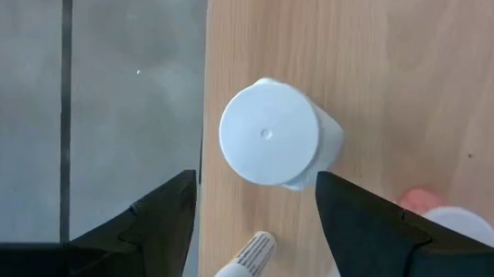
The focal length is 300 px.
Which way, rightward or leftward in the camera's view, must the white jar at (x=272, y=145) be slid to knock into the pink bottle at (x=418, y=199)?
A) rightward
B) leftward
A
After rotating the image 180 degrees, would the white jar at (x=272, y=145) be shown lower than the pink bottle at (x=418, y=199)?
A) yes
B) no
A
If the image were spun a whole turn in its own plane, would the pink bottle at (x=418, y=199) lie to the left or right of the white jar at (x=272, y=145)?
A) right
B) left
A
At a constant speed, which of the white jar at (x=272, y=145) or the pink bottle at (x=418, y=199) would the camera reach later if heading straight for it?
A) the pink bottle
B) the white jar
A
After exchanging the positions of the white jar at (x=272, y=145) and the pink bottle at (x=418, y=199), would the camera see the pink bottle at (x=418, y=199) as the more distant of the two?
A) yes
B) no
B
